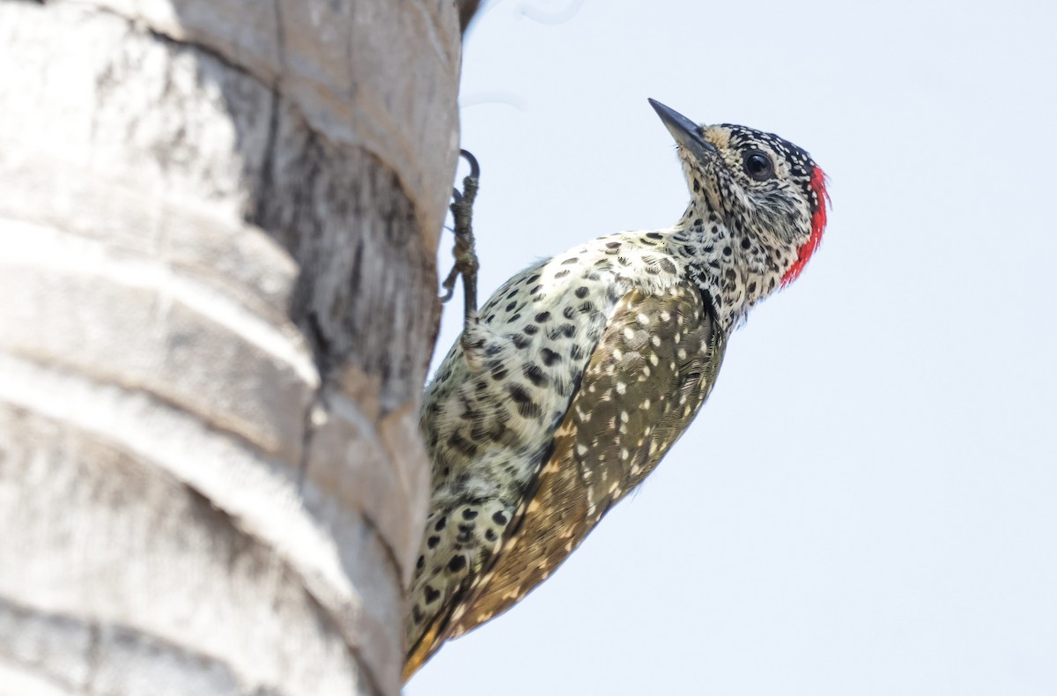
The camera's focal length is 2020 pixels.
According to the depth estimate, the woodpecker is 18.7 inches from the camera.
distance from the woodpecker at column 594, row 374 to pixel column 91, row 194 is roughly 8.4 inches
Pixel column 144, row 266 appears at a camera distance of 10.9 inches.
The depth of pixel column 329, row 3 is 12.0 inches.
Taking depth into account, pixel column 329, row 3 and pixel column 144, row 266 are 2.1 inches apart.
